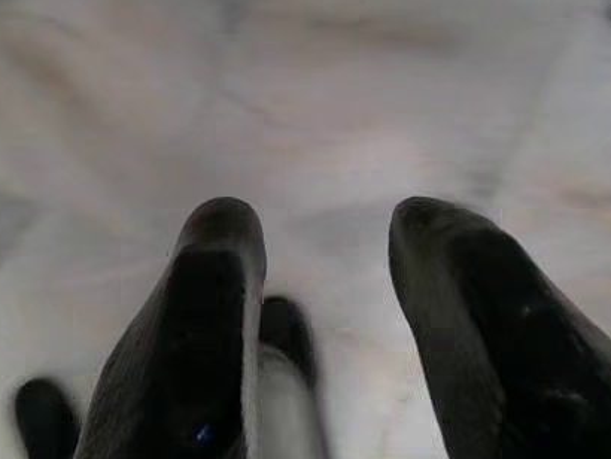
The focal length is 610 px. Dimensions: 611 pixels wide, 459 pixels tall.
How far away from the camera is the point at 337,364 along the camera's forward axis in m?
0.627

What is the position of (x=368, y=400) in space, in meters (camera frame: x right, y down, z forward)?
(0.062, 0.168, 0.620)

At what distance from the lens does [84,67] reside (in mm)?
710

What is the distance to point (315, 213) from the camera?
65.0 centimetres

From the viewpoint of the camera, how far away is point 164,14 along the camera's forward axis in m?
0.708

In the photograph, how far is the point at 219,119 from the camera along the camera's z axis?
680mm

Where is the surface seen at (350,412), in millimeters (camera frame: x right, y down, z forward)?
(44, 181, 621)

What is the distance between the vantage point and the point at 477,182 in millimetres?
642

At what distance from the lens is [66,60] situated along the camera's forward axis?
0.713 m

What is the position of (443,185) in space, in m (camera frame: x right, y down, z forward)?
(0.145, -0.048, 0.645)

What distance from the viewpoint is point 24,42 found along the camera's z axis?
2.357ft

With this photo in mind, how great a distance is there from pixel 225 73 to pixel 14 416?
421mm

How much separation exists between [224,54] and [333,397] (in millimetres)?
401

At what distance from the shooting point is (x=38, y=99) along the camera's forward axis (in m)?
0.711
